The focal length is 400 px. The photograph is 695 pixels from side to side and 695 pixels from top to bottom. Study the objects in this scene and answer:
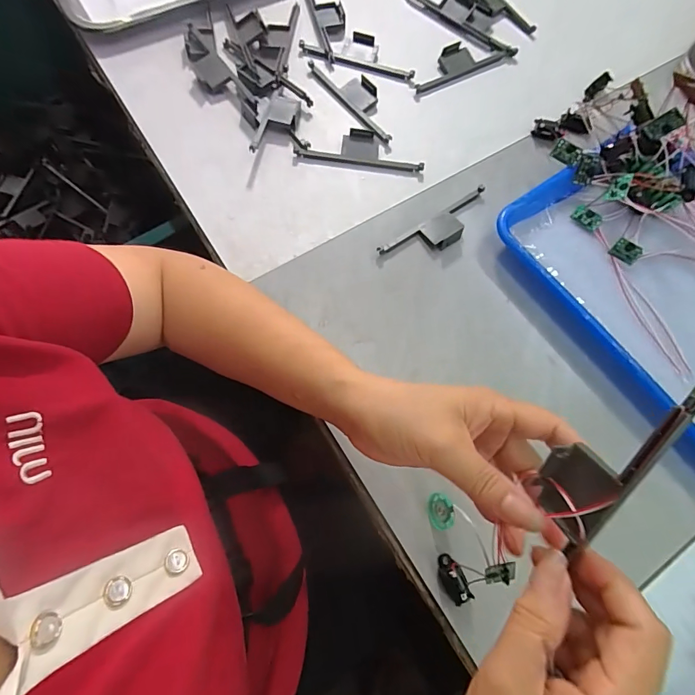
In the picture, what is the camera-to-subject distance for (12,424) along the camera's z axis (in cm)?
18.5

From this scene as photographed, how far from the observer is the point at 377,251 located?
1.312ft

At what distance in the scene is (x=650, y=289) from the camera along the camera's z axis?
408mm

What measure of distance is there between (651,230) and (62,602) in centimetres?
55.2

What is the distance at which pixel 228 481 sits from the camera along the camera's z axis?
0.34 meters

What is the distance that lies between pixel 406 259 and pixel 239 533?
0.29m

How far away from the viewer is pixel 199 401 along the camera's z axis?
454mm

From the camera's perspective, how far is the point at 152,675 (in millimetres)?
181

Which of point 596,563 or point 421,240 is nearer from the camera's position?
point 596,563

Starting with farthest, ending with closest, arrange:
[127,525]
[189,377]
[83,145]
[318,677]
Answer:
[83,145] > [318,677] > [189,377] > [127,525]

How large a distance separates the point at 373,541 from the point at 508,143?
59.6 centimetres

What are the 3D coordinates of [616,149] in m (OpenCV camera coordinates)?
(0.265, -0.195, 0.397)

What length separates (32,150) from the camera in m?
0.67

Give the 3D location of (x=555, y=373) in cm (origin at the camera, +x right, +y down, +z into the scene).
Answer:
(19.5, 2.5, 37.8)

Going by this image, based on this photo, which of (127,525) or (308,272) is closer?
(127,525)

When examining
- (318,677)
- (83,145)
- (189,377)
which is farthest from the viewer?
(83,145)

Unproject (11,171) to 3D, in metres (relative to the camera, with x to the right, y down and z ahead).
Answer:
(-0.572, -0.300, 0.685)

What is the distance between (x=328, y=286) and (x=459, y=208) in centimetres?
16.8

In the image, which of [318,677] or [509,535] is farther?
[318,677]

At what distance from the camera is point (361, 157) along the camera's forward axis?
0.44 m

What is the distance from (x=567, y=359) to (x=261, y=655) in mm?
368

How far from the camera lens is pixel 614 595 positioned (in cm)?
17.6

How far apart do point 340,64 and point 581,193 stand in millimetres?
315
